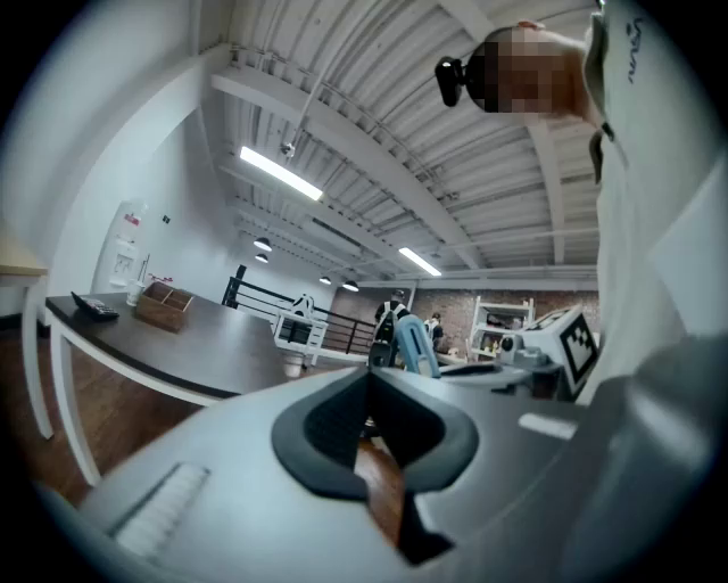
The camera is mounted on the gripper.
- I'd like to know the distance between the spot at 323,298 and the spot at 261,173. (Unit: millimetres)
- 4056 millimetres
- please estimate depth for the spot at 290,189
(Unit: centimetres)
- 275.0 centimetres
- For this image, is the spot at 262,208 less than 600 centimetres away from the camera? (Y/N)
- Y
